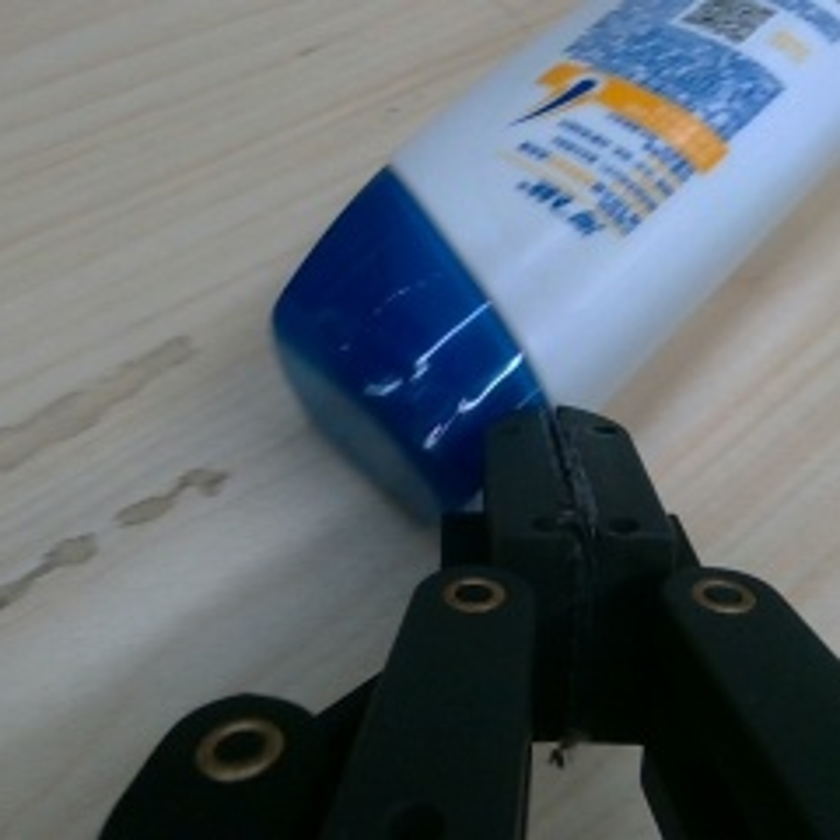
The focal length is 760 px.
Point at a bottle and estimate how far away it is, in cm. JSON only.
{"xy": [505, 271], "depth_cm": 11.3}
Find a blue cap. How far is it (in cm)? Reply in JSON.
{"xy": [397, 348], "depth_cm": 11.2}
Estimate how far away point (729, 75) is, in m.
0.126
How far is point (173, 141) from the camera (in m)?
0.160
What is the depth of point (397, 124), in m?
0.165
